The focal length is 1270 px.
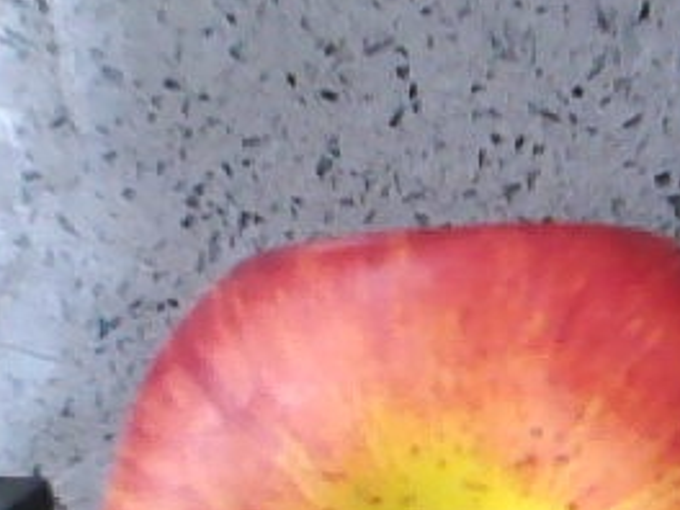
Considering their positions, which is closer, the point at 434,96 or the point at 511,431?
the point at 511,431

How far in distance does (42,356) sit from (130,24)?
4.6 centimetres

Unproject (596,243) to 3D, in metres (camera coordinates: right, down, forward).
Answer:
(0.022, -0.001, 0.110)

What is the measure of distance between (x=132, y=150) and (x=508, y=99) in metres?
0.051

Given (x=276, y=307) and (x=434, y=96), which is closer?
(x=276, y=307)

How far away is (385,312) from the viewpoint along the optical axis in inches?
4.10

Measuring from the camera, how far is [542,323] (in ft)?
0.334

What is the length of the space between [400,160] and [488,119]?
0.013m

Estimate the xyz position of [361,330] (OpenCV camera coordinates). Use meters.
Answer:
(0.002, 0.006, 0.104)

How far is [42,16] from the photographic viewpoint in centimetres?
17.9

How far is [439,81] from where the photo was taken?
17.0cm

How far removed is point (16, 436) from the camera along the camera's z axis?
0.572 feet

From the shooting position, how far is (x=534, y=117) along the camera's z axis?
16.7 centimetres

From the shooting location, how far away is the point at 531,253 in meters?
0.107

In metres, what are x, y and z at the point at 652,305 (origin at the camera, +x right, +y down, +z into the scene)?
(0.026, 0.004, 0.103)

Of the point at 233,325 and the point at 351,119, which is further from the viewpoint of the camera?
the point at 351,119

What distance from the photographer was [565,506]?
0.328 ft

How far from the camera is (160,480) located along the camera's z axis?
10.8 centimetres

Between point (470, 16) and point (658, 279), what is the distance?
73mm

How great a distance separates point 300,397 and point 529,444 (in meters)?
0.019

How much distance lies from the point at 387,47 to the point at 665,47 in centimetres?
3.7
